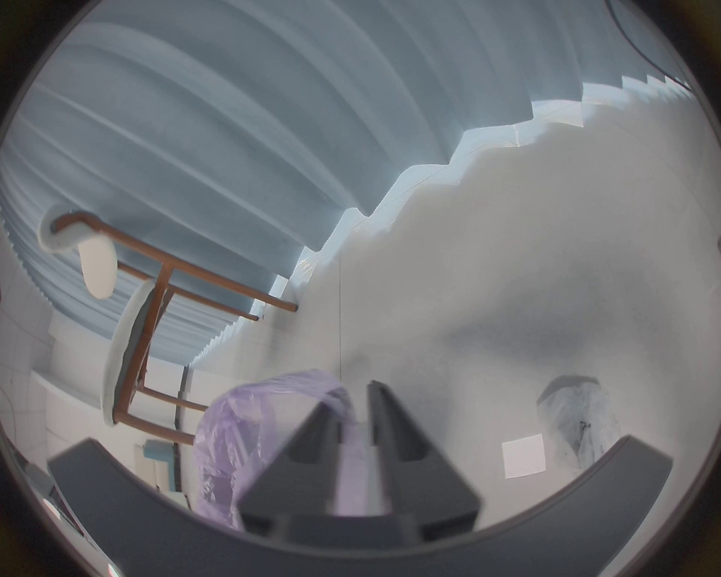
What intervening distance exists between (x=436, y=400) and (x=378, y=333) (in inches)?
6.10

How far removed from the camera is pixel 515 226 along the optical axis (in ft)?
0.799

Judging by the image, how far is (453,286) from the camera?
28.8 cm

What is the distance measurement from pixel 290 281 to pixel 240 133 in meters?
0.491

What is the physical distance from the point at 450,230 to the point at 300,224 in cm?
37.1

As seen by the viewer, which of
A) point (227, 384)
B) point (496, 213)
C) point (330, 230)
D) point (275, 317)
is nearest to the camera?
point (496, 213)

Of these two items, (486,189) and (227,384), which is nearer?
(486,189)

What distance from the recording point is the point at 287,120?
270 mm

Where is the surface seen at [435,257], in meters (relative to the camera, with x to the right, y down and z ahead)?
(0.135, -0.056, 0.330)

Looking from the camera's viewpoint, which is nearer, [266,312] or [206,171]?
[206,171]

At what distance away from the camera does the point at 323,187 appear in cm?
46.3

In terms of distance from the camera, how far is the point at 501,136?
11.83 inches

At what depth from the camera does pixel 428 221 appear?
370 millimetres

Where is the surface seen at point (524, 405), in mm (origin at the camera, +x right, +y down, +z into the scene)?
(192, 136, 162)

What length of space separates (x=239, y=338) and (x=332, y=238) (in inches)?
29.07

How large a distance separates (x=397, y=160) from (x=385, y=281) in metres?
0.304

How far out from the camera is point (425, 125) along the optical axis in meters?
0.292

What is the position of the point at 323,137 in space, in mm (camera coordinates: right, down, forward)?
(-72, -299, 321)

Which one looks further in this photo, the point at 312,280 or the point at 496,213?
the point at 312,280

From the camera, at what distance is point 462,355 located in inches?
9.47

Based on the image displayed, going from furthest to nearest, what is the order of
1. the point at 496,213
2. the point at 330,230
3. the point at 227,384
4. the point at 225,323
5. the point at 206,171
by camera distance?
the point at 225,323 > the point at 227,384 > the point at 330,230 > the point at 206,171 > the point at 496,213

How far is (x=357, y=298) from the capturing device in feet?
1.395

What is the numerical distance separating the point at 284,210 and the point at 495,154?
509 millimetres
